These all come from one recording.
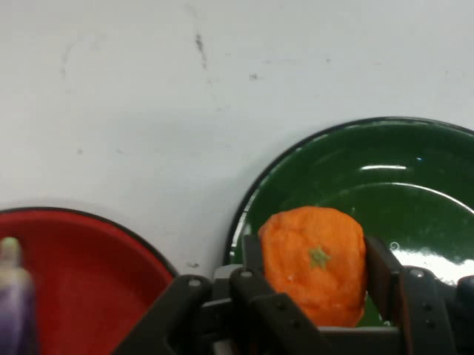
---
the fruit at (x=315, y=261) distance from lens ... 16 cm
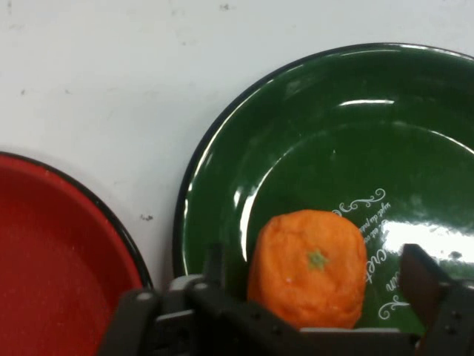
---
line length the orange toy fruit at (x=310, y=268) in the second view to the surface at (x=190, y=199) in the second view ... 7 cm
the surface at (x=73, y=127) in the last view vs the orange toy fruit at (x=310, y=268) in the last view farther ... the surface at (x=73, y=127) in the last view
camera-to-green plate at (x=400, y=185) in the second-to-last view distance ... 31 cm
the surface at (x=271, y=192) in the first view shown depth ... 29 cm
